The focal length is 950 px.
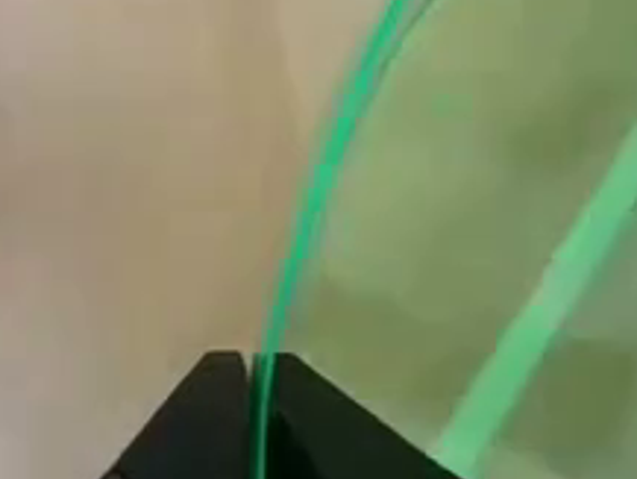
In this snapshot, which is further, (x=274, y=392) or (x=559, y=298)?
(x=559, y=298)

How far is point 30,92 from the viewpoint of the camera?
13.4 centimetres

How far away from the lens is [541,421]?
0.21 meters

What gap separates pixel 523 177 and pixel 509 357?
0.04 m

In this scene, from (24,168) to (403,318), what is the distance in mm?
80

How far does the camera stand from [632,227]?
0.22 metres

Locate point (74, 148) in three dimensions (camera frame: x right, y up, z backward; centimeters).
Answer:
(-3.7, 1.4, -14.0)

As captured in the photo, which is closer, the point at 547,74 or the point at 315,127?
the point at 315,127

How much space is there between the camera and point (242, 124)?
15.6 centimetres

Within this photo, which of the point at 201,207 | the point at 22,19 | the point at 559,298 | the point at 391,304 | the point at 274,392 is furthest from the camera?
the point at 559,298

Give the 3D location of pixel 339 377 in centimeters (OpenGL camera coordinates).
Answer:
(0.3, -2.5, -17.7)

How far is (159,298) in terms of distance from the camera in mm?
153

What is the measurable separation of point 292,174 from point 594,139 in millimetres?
74

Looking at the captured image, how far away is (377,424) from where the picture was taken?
0.283 ft

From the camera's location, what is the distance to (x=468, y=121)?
7.24 inches

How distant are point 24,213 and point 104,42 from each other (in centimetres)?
2.8

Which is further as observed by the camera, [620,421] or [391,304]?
[620,421]

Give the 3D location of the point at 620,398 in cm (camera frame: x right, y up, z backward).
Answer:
(6.6, -3.6, -22.5)

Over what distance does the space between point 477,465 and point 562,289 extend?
0.04m

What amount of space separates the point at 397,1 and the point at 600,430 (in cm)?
11.1

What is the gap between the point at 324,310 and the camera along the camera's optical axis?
173 millimetres

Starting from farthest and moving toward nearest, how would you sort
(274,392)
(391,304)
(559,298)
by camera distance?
(559,298) → (391,304) → (274,392)

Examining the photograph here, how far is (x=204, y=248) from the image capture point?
0.512ft
